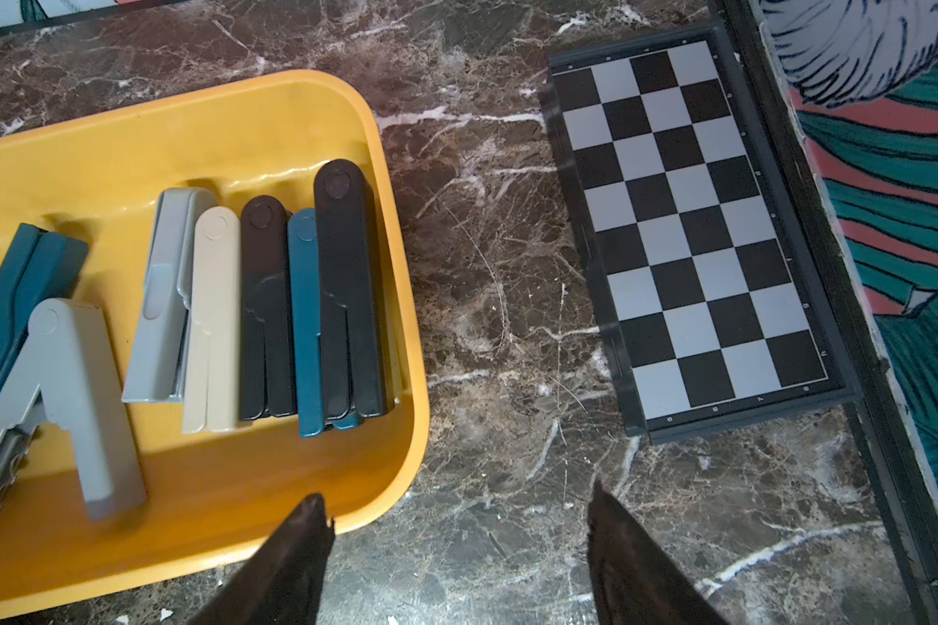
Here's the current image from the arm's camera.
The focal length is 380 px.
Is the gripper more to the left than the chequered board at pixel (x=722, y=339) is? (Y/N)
Y.
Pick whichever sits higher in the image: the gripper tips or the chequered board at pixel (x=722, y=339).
In the image, the chequered board at pixel (x=722, y=339) appears higher than the gripper tips.
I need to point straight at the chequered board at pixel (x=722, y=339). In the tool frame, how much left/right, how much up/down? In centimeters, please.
The in-plane displacement from the gripper axis to the chequered board at pixel (x=722, y=339) amounts to 16.2 centimeters right and 4.0 centimeters down.
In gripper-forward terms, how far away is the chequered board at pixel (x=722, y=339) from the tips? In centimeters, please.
The chequered board at pixel (x=722, y=339) lies ahead of the gripper tips, along the gripper axis, by 13.6 centimeters.
